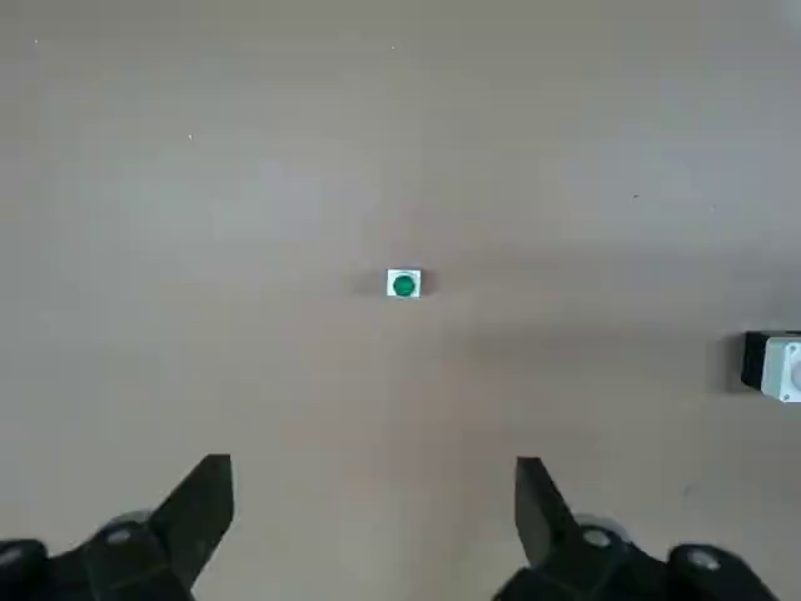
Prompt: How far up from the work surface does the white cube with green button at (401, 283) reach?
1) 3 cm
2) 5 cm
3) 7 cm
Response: 3

